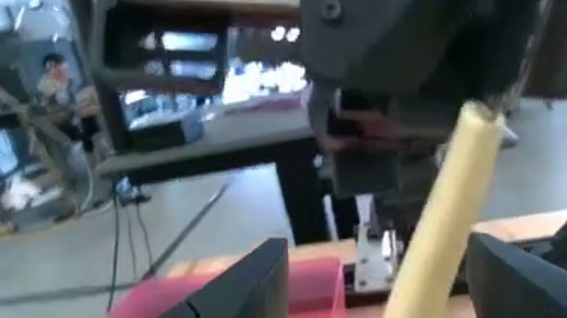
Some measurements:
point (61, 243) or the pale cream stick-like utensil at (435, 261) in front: the pale cream stick-like utensil at (435, 261)
